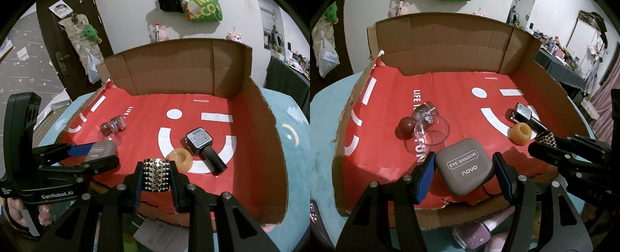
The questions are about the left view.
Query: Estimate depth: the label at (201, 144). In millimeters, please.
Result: About 155 millimetres.
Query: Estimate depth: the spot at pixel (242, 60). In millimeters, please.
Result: About 155 millimetres.
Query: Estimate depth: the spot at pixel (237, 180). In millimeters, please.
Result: About 123 millimetres.
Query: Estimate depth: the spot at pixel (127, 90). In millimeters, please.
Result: About 330 millimetres.
